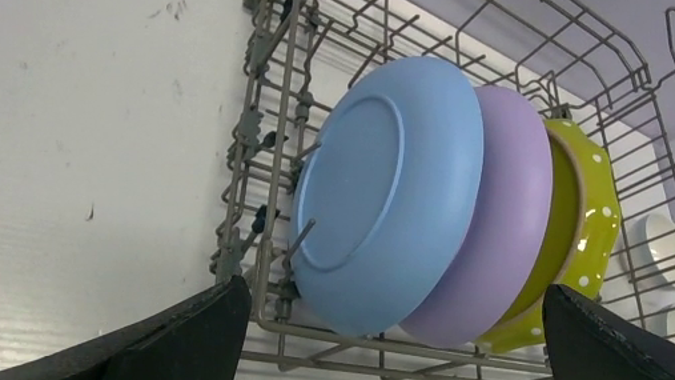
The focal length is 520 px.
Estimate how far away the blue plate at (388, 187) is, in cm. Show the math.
Physical size ≈ 18.2 cm
Edges: (326, 322), (449, 65)
Size in pixels = √((449 - 326)² + (322 - 65)²) = 285 px
Distance from the camera = focal length · physical size / size in pixels = 520 · 18.2 / 285 = 33.2 cm
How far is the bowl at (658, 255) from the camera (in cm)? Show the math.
Physical size ≈ 12.1 cm
Edges: (656, 213), (664, 288)
Size in pixels = √((664 - 656)² + (288 - 213)²) = 75 px
Distance from the camera = focal length · physical size / size in pixels = 520 · 12.1 / 75 = 83.9 cm
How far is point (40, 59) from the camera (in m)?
0.39
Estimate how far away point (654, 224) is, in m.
0.81
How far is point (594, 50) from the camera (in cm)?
71.7
